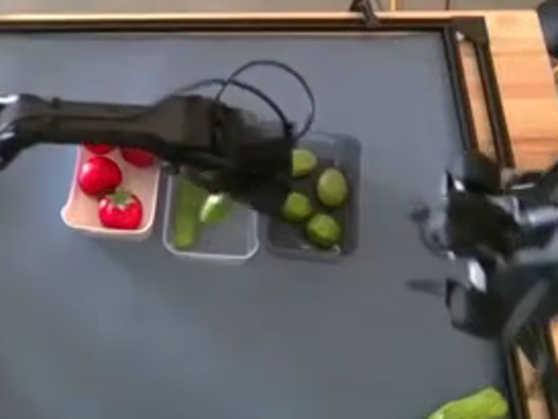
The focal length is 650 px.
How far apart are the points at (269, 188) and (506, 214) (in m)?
0.32
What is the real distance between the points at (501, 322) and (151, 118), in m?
0.40
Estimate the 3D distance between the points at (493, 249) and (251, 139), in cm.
28.0
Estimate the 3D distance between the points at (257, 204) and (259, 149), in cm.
12.5
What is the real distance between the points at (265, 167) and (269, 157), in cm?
1.8
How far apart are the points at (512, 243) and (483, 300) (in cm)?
5.9
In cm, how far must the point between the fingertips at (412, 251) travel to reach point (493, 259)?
10.6
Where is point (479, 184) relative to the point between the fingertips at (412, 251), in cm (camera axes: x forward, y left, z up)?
-4.9, -5.3, 7.9
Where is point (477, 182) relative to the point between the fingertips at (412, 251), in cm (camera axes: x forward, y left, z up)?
-5.2, -4.9, 8.2
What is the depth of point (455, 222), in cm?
58.7
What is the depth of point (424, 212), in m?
0.71
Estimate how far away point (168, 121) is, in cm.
71.5
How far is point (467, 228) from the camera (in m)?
0.59
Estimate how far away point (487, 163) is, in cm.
67.5
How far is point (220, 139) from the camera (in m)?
0.76
